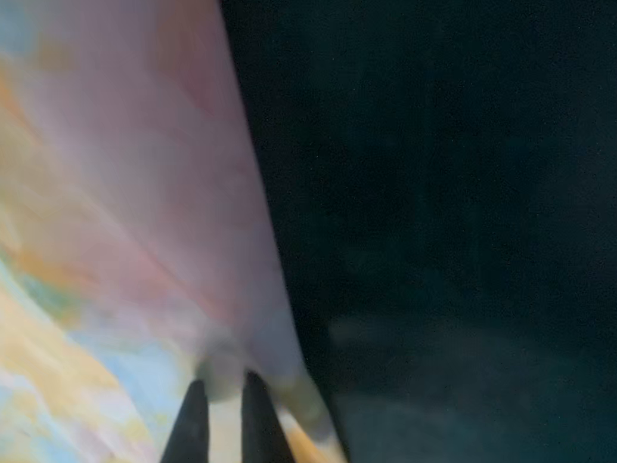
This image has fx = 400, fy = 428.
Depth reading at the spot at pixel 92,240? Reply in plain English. 0.079 m or so.
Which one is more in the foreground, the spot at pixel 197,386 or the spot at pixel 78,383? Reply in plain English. The spot at pixel 197,386 is closest.
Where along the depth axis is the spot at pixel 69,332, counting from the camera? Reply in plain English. 0.100 m, roughly.
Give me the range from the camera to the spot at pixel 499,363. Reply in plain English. Estimated at 0.082 m.
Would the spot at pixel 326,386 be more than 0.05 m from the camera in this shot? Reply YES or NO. YES
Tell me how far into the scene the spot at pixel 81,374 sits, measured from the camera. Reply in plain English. Somewhere near 0.111 m.
